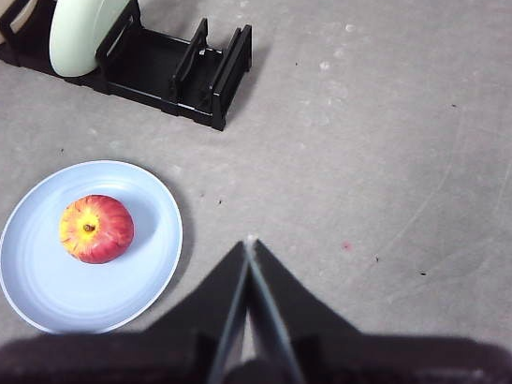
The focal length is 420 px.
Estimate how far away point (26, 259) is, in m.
0.478
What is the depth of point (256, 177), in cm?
53.6
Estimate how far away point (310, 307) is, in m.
0.088
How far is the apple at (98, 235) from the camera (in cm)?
44.5
